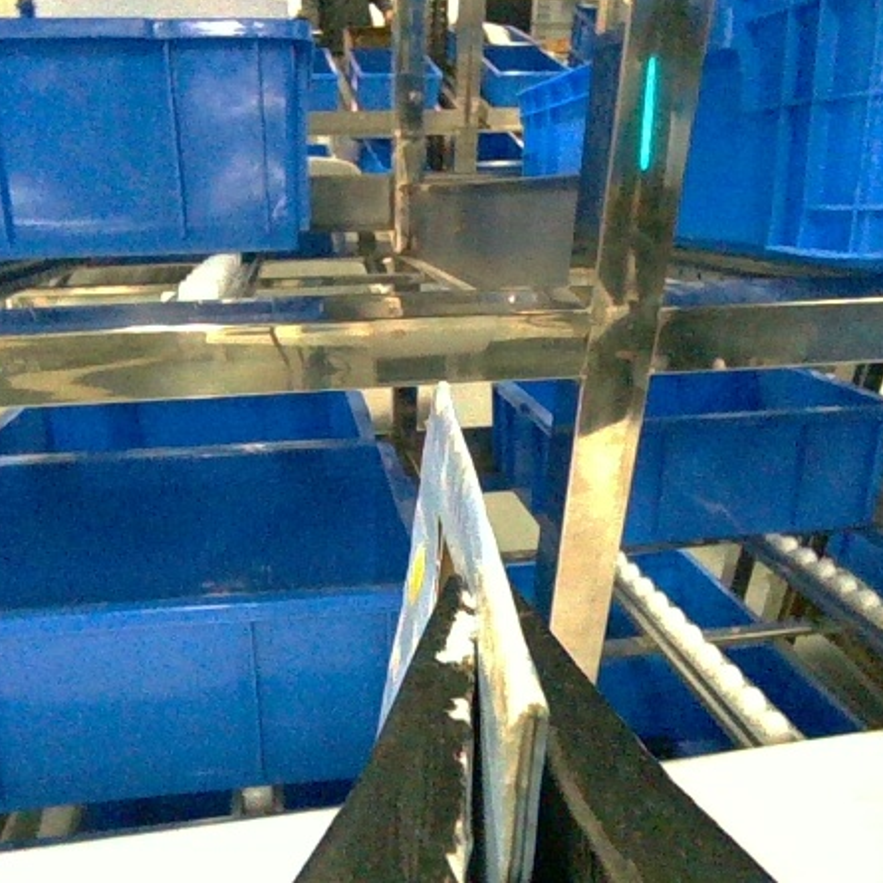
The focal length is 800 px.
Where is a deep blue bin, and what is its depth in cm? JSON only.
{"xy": [28, 137], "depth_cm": 62.7}
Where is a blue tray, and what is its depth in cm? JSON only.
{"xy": [151, 624], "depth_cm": 55.7}
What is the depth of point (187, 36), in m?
0.602
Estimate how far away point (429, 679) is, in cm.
7.7
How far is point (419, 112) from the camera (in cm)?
101.1
